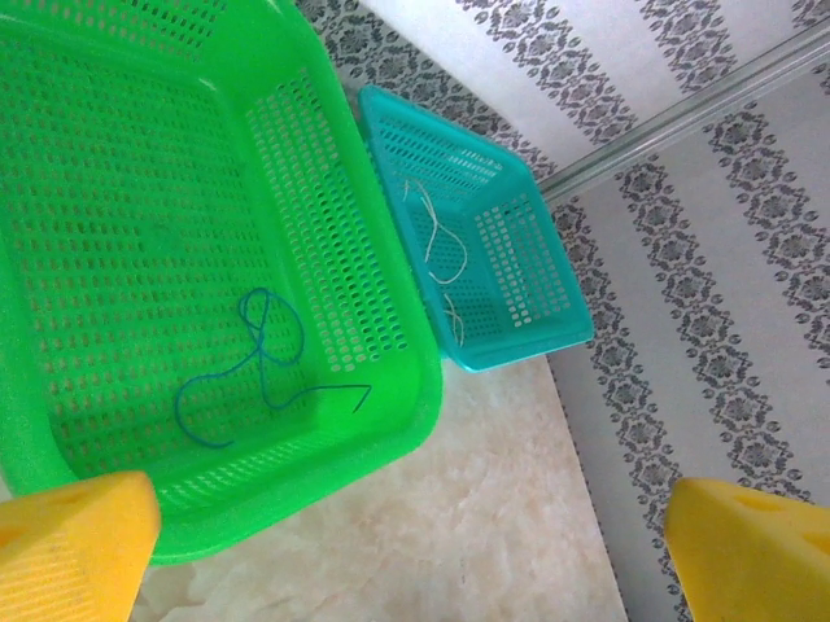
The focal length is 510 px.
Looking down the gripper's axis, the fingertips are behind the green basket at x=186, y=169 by 32 cm.
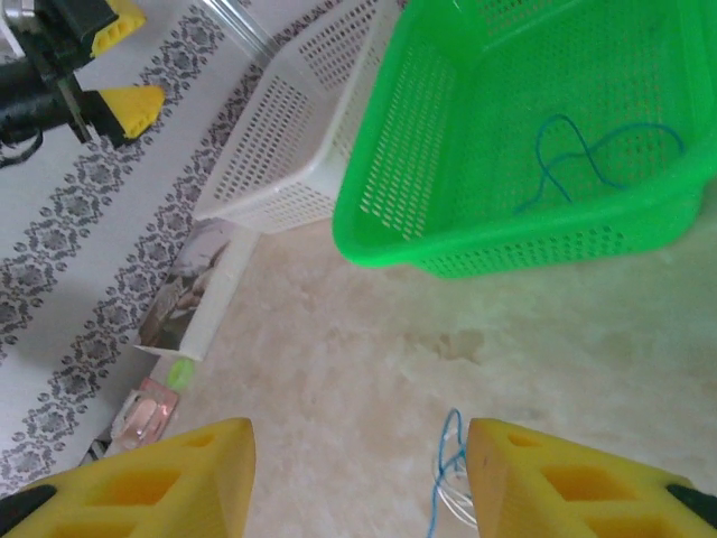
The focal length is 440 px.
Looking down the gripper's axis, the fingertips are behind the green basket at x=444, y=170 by 37 cm.
